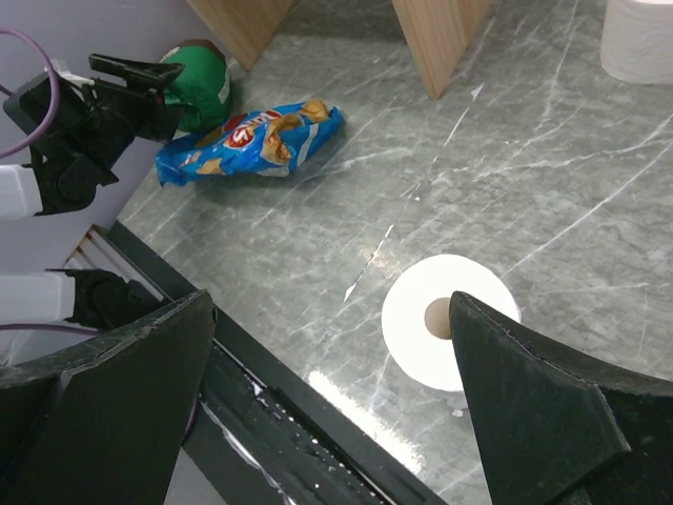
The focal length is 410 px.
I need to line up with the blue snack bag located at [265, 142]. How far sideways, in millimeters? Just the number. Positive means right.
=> -94
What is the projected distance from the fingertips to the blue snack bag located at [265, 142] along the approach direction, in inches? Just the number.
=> 13.4
